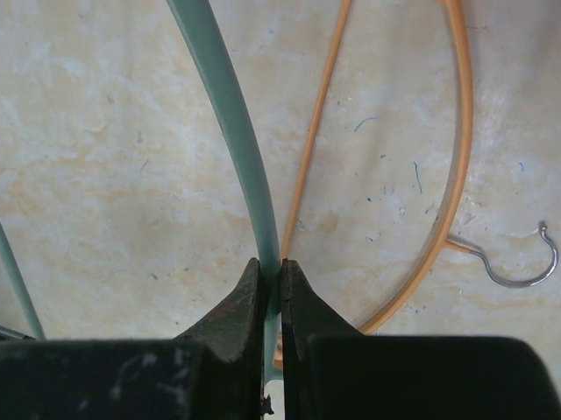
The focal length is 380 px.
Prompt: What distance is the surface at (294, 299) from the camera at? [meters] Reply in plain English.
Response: From the viewpoint of this photo, the surface at (294, 299) is 0.099 m away.

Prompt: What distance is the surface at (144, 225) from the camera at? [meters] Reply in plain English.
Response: From the viewpoint of this photo, the surface at (144, 225) is 0.362 m away.

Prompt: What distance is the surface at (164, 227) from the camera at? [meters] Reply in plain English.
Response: From the viewpoint of this photo, the surface at (164, 227) is 0.356 m away.

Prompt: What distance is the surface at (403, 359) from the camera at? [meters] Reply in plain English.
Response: From the viewpoint of this photo, the surface at (403, 359) is 0.032 m away.

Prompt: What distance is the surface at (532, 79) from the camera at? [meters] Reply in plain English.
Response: From the viewpoint of this photo, the surface at (532, 79) is 0.226 m away.

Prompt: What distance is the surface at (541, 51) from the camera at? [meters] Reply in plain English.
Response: From the viewpoint of this photo, the surface at (541, 51) is 0.219 m away.

